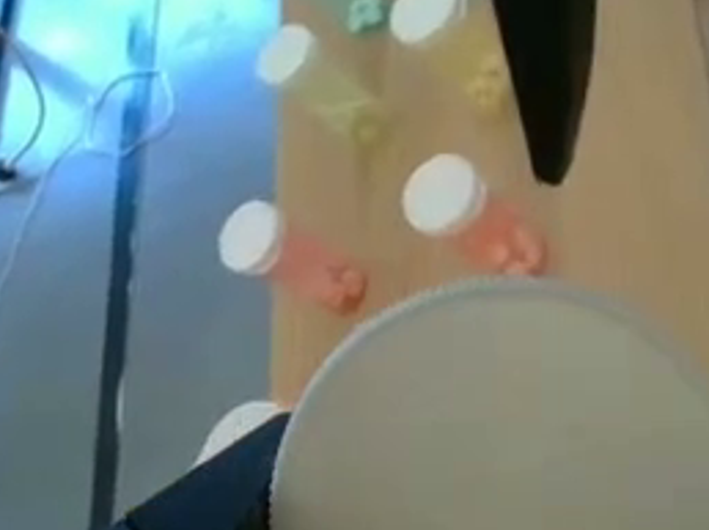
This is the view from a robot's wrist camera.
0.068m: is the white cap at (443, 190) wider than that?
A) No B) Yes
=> A
